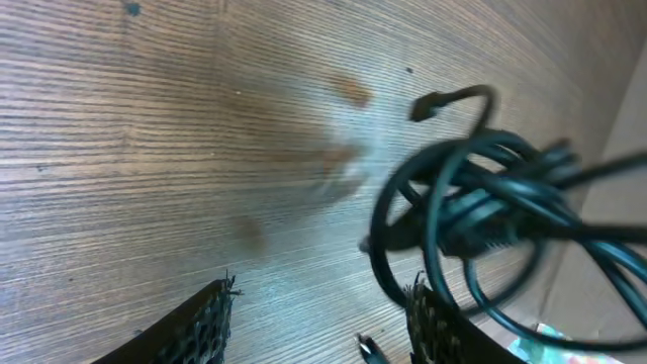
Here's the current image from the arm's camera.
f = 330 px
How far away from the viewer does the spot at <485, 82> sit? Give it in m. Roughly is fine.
The camera is 0.31 m from the spot at <485, 82>.
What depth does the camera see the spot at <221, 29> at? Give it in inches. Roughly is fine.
6 in, roughly.
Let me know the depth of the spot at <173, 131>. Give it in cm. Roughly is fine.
Estimated at 15 cm.
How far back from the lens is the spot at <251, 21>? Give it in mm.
Approximately 156 mm.
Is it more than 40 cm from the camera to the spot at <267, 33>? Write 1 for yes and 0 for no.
0
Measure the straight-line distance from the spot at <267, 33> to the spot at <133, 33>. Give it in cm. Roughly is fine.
6 cm
